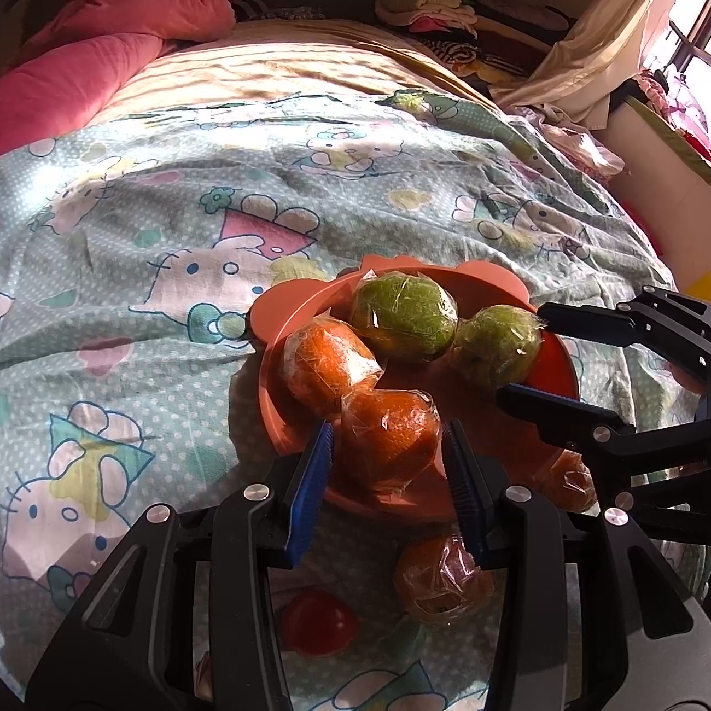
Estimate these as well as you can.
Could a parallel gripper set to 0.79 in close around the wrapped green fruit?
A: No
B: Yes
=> A
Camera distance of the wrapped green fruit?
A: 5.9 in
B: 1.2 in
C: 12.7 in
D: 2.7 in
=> A
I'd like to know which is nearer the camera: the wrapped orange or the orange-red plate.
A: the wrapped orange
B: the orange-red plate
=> A
